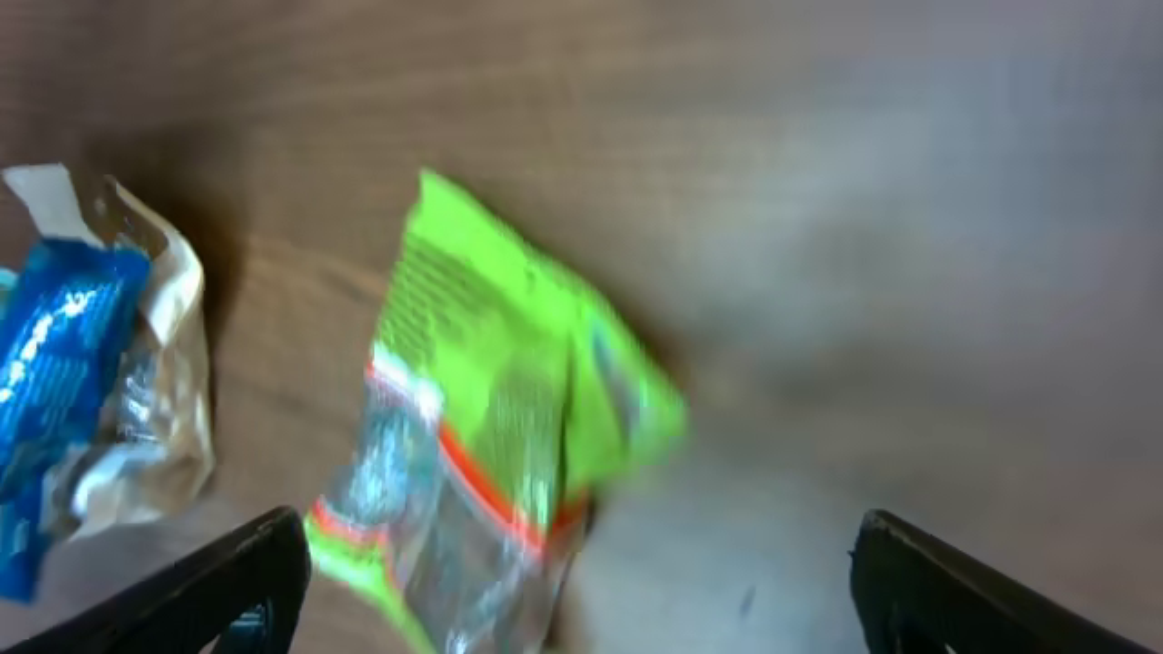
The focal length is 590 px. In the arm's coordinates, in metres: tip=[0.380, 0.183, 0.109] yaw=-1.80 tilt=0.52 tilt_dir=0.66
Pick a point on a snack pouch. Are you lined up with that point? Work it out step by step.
Snack pouch: pixel (522, 398)
Going straight down, the gripper lands at: (716, 392)
Offset right in the picture ≈ -0.060 m
Offset up in the picture ≈ -0.003 m
Picture right, in the arm's axes = (cos(yaw), sin(yaw)) = (cos(-1.80), sin(-1.80)) = (-0.227, -0.974)
Picture up, in the arm's axes = (-sin(yaw), cos(yaw)) = (0.974, -0.227)
Move = offset right × picture right + offset up × picture up = -0.060 × (-0.227, -0.974) + (-0.003) × (0.974, -0.227) = (0.011, 0.059) m
Goal = tip + move = (0.380, 0.183) + (0.011, 0.059) = (0.391, 0.242) m
Length of the move = √(0.011² + 0.059²) = 0.060 m
Lined up (within 0.02 m)? 0.060 ≥ 0.02, so no
